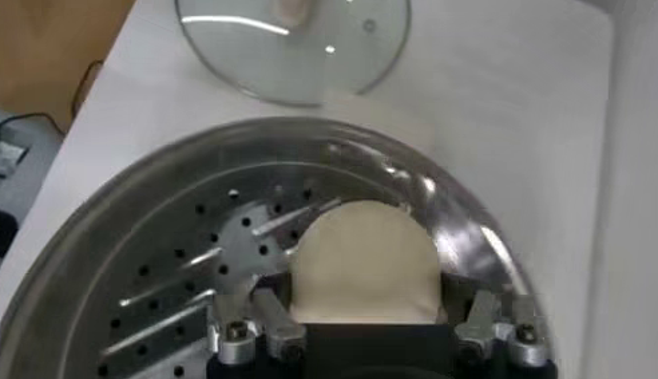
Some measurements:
Input: What's nearer the camera in this picture, the surface at (x=643, y=95) or the surface at (x=199, y=216)?
Output: surface at (x=199, y=216)
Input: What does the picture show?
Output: A robot gripper holds a pale, round bun-like object over a perforated metal steamer tray, with a glass lid lying nearby.
Input: Quick one: depth of the perforated floor at (x=175, y=331) (centimeters)? Roughly is fine.
Output: 29
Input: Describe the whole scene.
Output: A round, shiny metal pan with a perforated base sits on a white surface, and a gripper at the bottom edge has a smooth cream-coloured bun-like object between its jaws. A clear glass lid lies beyond the pan. At the left, past the edge of the white surface, there are dark cables and a brown area.
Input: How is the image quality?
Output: Slightly soft and blurry, with bright reflections on the metal.
